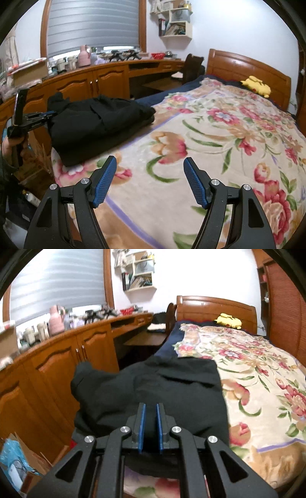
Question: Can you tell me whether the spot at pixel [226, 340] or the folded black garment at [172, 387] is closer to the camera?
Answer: the folded black garment at [172, 387]

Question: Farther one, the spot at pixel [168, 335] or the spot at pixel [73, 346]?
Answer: the spot at pixel [168, 335]

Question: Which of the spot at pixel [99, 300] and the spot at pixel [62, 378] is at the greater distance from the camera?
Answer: the spot at pixel [99, 300]

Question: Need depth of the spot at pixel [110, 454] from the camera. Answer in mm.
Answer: 52 mm

